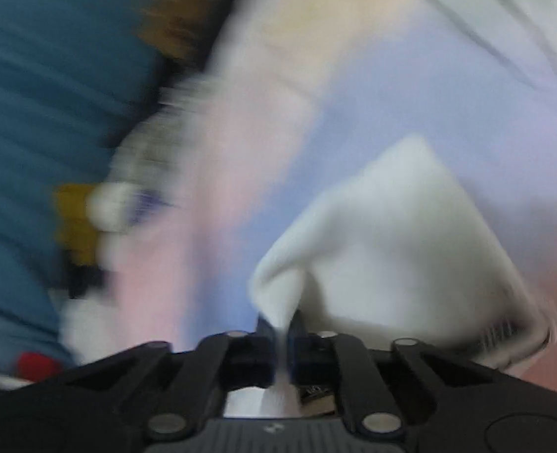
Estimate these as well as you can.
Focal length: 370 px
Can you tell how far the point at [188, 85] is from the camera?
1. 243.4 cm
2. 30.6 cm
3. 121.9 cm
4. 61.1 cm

3

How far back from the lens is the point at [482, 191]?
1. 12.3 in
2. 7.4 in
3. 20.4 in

2

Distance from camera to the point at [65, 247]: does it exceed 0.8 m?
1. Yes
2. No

1

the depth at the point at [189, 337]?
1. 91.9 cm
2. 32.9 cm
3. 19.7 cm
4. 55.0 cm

2

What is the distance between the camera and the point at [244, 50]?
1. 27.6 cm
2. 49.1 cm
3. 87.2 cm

2

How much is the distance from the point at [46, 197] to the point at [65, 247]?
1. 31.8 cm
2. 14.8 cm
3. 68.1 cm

1

